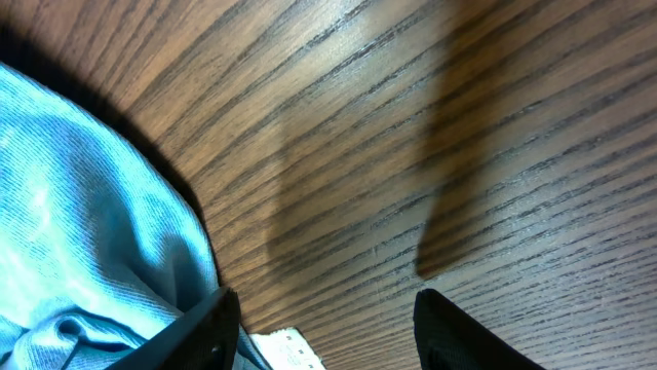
Answer up or down. In the frame, which way is the small white tag @ (283, 347) from the blue cloth @ (108, 266)? Return JSON.
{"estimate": "down"}
To avoid the small white tag @ (283, 347), does the gripper go right or left? Return JSON.
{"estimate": "right"}
In what sideways direction, relative to this photo, does the blue cloth @ (108, 266) have to be moved to line up with the gripper? Return JSON.
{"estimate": "right"}
